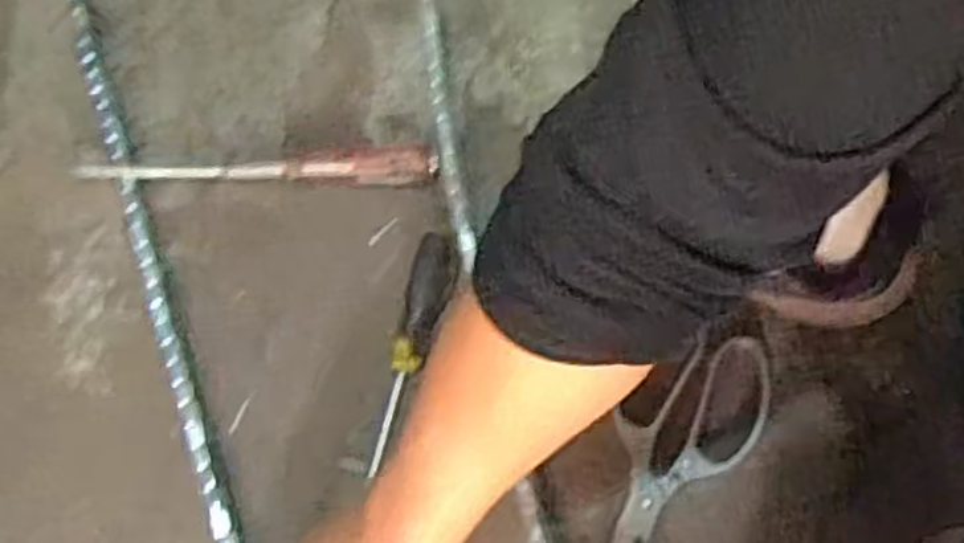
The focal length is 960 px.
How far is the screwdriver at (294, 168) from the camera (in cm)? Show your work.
Edges: (79, 166), (437, 164)
Real size across the view ≈ 25.0 cm
Size in pixels = √((437 − 79)² + (166 − 164)²) = 358 px
Distance = focal length × real size / size in pixels = 960 × 25.0 / 358 = 67.0 cm
